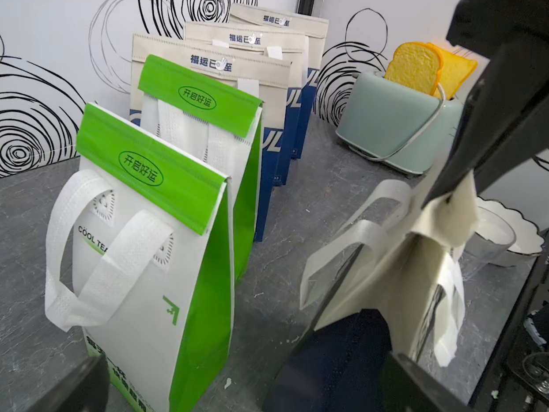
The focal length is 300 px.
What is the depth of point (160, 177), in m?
0.173
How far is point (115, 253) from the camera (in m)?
0.175
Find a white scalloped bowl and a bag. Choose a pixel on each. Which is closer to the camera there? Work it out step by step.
White scalloped bowl: at (525, 249), depth ≈ 48.5 cm
Bag: at (139, 205), depth ≈ 18.5 cm
Depths: 18.5 < 48.5
Answer: bag
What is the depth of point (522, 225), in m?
0.526
